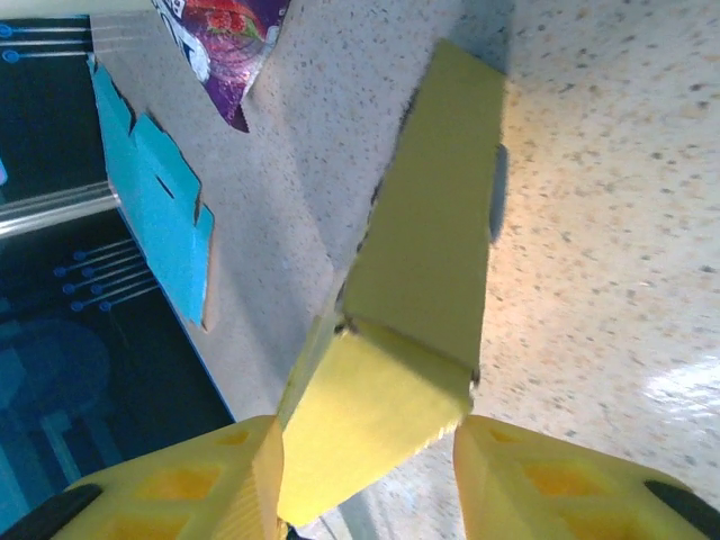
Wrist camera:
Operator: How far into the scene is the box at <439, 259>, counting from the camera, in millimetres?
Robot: 102 millimetres.
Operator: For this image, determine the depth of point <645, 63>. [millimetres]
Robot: 134 millimetres.
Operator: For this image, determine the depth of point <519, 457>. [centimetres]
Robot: 7.1 centimetres.
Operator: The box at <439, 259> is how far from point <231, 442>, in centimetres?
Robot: 5.8 centimetres.
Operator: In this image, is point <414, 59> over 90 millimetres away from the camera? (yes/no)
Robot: Yes.
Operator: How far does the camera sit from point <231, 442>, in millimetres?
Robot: 79 millimetres.
